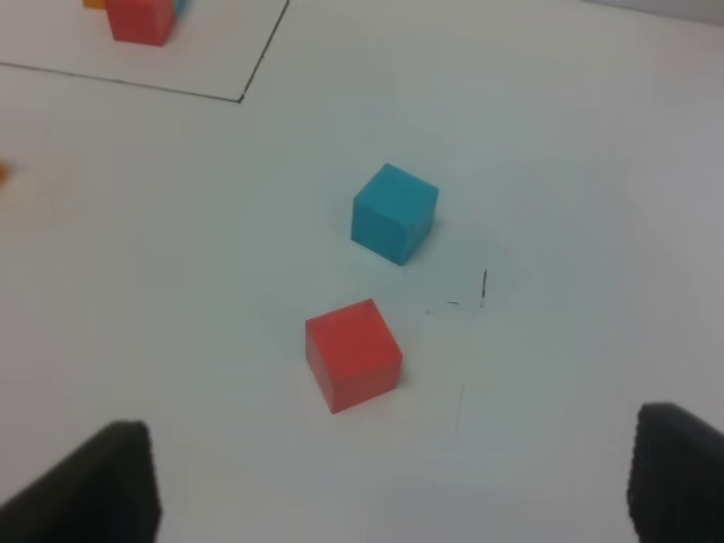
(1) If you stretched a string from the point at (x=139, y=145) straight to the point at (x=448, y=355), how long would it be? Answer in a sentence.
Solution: The vector from the point at (x=139, y=145) to the point at (x=448, y=355) has a length of 26.2 cm.
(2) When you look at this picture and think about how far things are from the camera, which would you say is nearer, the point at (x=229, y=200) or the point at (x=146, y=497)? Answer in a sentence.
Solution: Of the point at (x=229, y=200) and the point at (x=146, y=497), the camera is closer to the point at (x=146, y=497).
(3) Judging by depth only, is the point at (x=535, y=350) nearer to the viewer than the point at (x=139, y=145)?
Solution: Yes.
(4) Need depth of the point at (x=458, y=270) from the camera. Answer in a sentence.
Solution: The distance from the camera to the point at (x=458, y=270) is 44.0 cm.
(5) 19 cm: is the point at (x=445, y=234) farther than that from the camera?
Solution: Yes.
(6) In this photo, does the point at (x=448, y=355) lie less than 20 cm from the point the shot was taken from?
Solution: No.
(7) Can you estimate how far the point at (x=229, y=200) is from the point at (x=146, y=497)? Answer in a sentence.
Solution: The distance separating the point at (x=146, y=497) and the point at (x=229, y=200) is roughly 36.1 cm.
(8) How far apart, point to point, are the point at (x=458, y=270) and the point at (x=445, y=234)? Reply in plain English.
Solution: Straight-line distance, the point at (x=458, y=270) to the point at (x=445, y=234): 3.1 cm.
